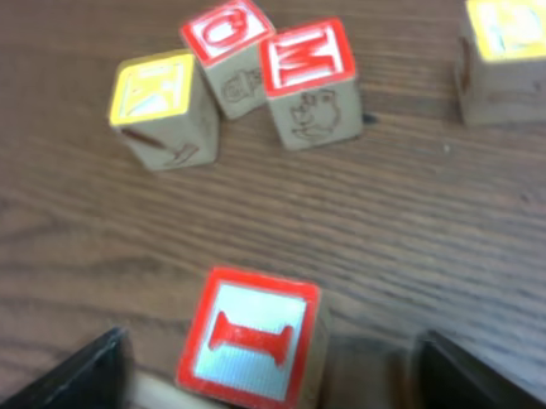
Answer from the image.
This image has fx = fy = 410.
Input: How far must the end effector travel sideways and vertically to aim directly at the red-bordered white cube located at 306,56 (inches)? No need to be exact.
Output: 0 inches to the right, then 2 inches up
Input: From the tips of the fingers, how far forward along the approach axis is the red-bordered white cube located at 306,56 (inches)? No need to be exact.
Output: 3 inches
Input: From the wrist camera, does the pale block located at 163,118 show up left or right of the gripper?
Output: Left
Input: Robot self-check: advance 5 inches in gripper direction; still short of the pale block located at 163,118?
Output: No
